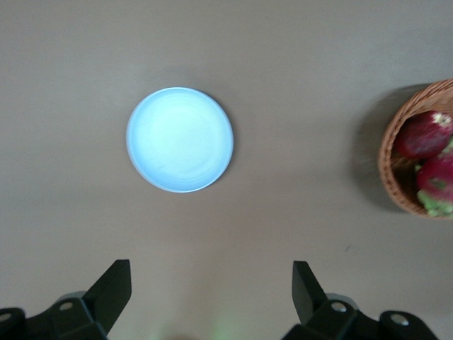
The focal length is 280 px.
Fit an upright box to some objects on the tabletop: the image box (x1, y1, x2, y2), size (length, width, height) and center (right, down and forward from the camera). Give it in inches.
- light blue plate: [127, 87, 234, 193]; [7.8, 7.6, 0.9]; [-3.4, -2.2, 20.9] in

